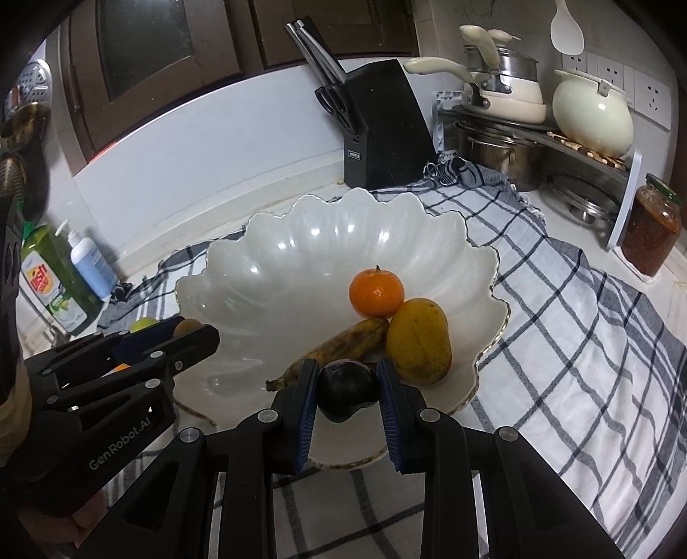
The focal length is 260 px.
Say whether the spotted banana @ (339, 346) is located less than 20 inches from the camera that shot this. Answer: Yep
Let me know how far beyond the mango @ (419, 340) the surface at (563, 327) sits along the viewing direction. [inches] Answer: The surface at (563, 327) is 1.1 inches farther back.
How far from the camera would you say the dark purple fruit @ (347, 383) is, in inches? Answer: Close to 4.1 inches.
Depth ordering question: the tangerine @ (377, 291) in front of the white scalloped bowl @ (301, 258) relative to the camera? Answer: Yep
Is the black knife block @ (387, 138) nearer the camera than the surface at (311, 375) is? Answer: Nope
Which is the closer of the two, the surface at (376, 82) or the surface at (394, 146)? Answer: The surface at (376, 82), I think.
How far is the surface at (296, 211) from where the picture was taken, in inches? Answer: Depth: 11.8 inches.
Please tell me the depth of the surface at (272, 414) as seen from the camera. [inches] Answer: About 3.0 inches.
